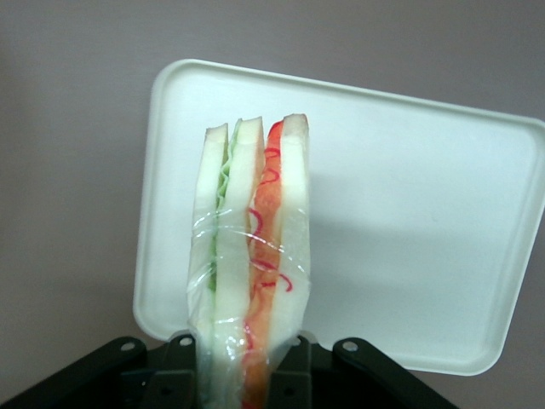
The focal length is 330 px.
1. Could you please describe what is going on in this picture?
A black gripper at the bottom of the view is at the lower end of a sandwich in clear wrapping, with pale bread and green and orange-red filling. Behind it, an otherwise empty white tray with rounded corners lies on a plain grey surface.
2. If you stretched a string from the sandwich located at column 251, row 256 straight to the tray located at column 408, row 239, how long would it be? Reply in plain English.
The sandwich located at column 251, row 256 and the tray located at column 408, row 239 sit about 255 millimetres from each other.
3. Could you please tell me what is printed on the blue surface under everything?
The surface is grey, with no visible print.
